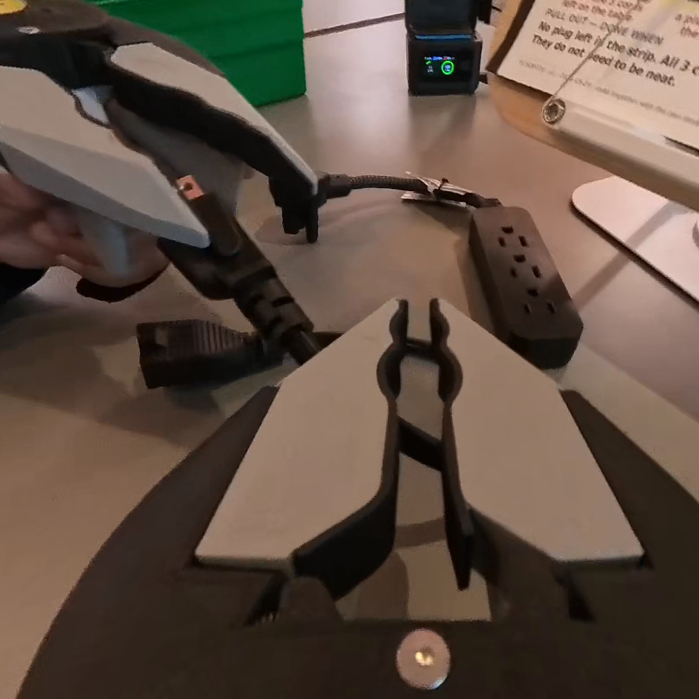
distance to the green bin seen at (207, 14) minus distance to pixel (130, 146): 0.259 metres
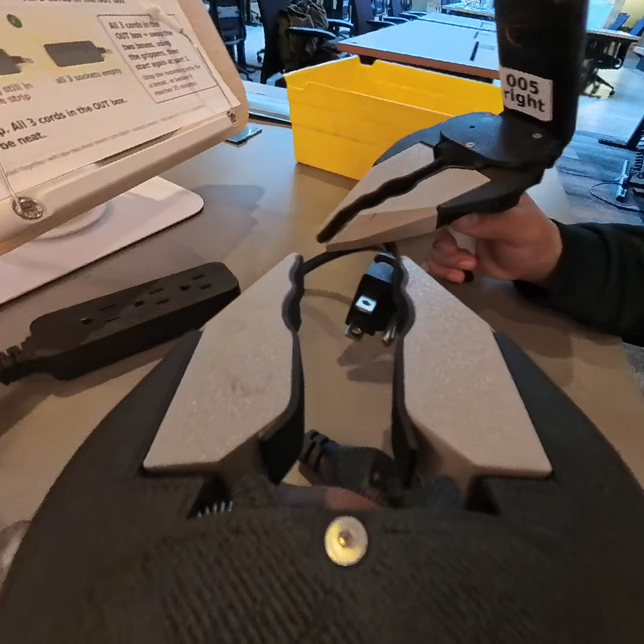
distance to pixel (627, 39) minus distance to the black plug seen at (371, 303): 3.711 metres
